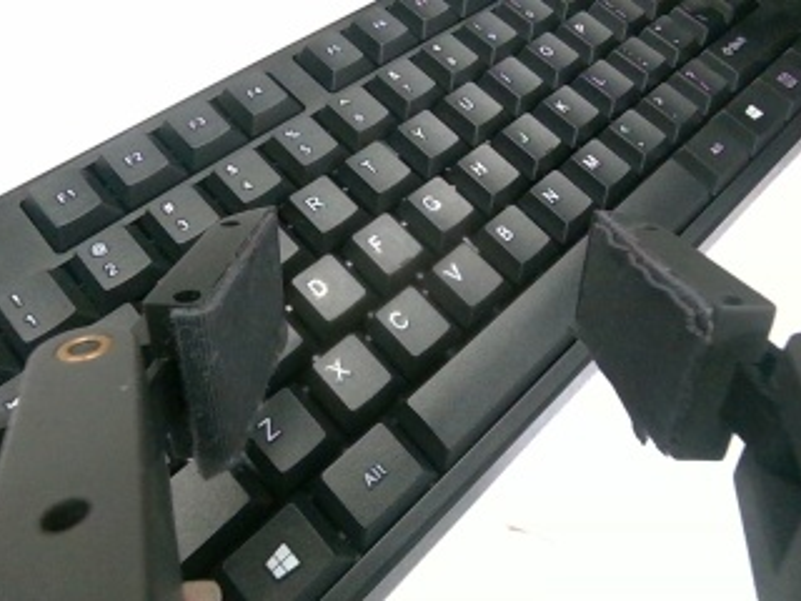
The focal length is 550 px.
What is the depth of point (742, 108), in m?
0.172
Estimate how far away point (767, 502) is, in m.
0.067
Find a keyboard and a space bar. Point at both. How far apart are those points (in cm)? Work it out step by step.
Keyboard: pixel (709, 156), depth ≈ 16.1 cm
Space bar: pixel (464, 396), depth ≈ 12.1 cm
Offset across the image ≈ 10.2 cm
Depth offset = 16.1 - 12.1 = 4.0 cm
Total distance = √(offset across the image² + depth offset²) = √(10.2² + 4.0²) = 11.0 cm
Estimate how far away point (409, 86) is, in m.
0.158
